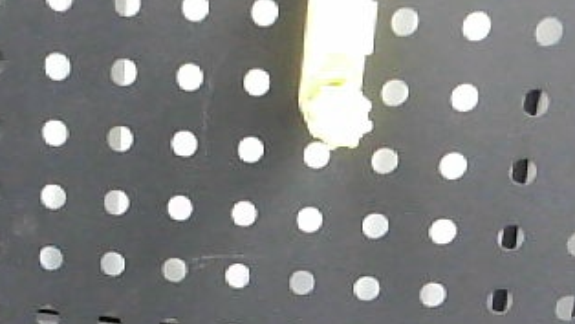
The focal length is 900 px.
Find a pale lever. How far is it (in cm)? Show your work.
Pixel: (341, 21)
Edges: (305, 16), (376, 26)
Size in the image = √((376 - 305)² + (26 - 16)²) = 72 px
Actual size ≈ 1.6 cm
Depth = focal length × actual size / size in the image = 900 × 1.6 / 72 = 20.0 cm
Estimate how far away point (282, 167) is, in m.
0.221
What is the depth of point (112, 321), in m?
0.237
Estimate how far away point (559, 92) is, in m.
0.211
